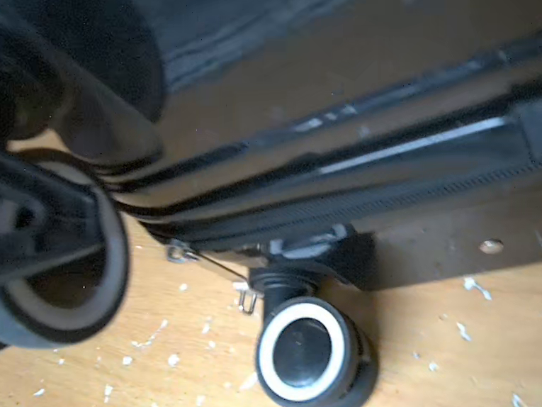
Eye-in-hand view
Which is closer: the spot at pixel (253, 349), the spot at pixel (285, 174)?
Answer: the spot at pixel (285, 174)
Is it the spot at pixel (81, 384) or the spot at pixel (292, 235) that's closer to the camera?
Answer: the spot at pixel (292, 235)
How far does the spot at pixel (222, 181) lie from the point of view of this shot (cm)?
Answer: approx. 16.8 cm
